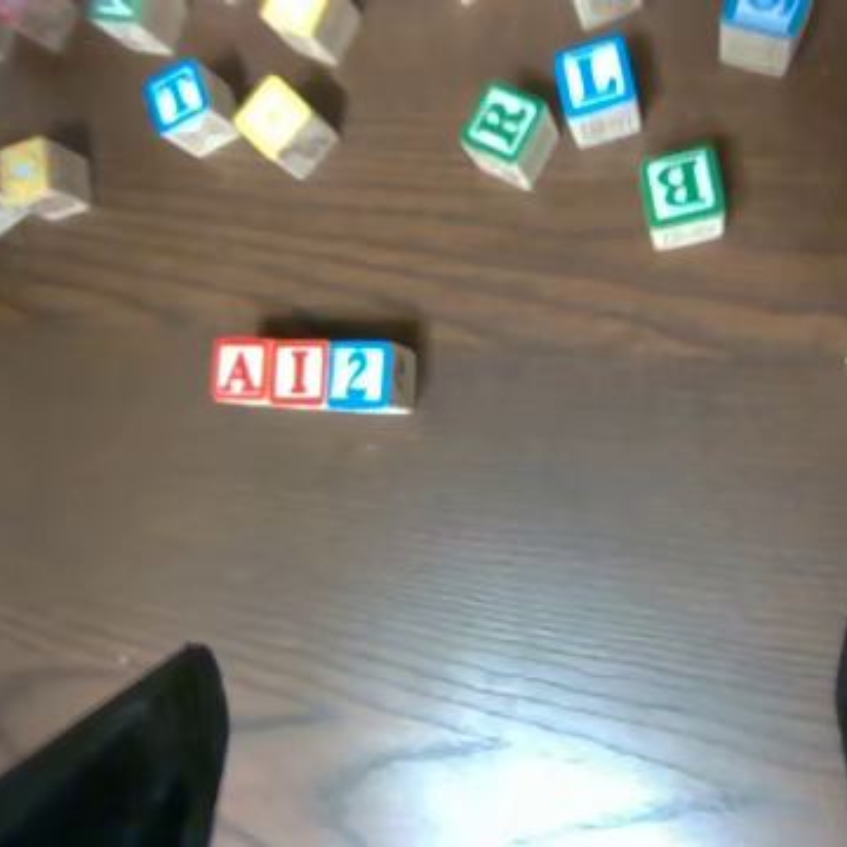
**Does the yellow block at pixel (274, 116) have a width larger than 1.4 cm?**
Yes

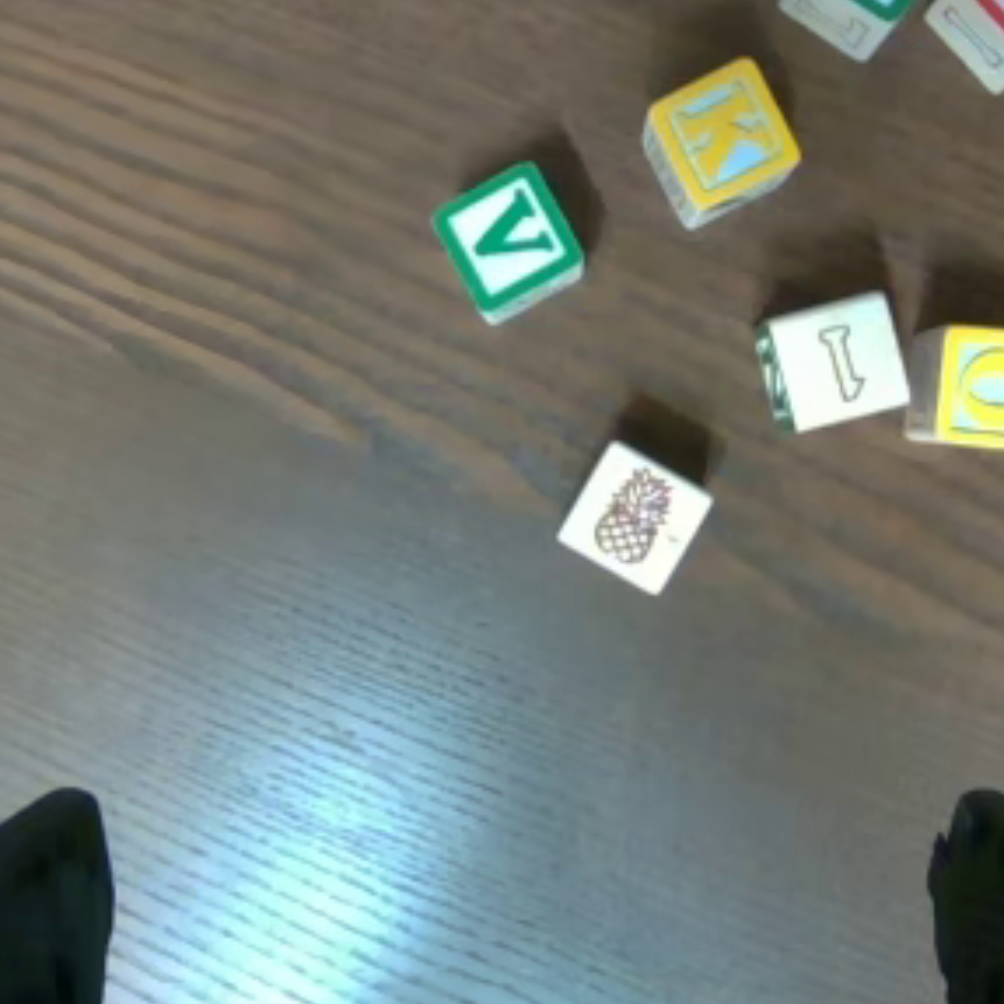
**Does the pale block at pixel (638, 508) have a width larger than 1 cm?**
Yes

